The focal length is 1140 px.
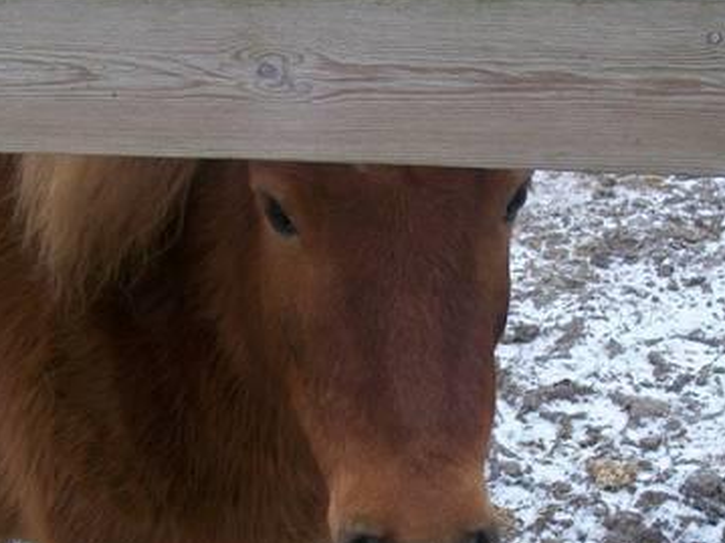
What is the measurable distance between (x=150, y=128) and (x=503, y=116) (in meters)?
0.43

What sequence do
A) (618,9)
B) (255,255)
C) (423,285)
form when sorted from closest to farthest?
1. (618,9)
2. (423,285)
3. (255,255)

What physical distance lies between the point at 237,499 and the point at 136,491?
0.19m

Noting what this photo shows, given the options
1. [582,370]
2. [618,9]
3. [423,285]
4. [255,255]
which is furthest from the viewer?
[582,370]

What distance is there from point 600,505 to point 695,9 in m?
2.37

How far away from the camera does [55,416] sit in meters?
2.19

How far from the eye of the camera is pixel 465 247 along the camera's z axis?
64.0 inches

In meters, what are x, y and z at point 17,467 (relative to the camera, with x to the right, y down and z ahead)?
(-0.70, 0.40, 2.30)

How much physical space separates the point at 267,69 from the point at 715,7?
1.66ft

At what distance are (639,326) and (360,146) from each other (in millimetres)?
2976

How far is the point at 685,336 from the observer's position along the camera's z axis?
161 inches

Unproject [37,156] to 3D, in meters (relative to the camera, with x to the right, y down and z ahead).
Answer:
(-0.55, -0.19, 1.97)

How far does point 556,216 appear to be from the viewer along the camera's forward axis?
4866 mm

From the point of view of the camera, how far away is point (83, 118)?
4.72 feet

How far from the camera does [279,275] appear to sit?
178 cm

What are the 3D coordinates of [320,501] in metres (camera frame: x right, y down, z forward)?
(-0.08, 0.45, 2.20)

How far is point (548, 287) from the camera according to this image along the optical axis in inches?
173

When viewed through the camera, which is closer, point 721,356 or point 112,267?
point 112,267

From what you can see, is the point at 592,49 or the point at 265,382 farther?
the point at 265,382

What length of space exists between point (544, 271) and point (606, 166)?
3.18 meters

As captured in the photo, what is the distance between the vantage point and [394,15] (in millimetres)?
1321

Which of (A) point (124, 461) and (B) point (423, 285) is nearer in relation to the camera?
(B) point (423, 285)

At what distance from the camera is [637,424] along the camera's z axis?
12.2ft
